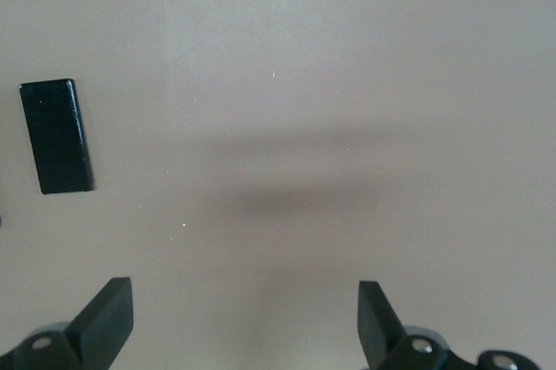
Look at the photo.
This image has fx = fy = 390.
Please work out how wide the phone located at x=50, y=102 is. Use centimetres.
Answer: 7.5 cm or so.
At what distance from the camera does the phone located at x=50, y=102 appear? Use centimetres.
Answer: 51.7 cm or so.
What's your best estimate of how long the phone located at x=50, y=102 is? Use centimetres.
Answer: It comes to about 15.5 cm.
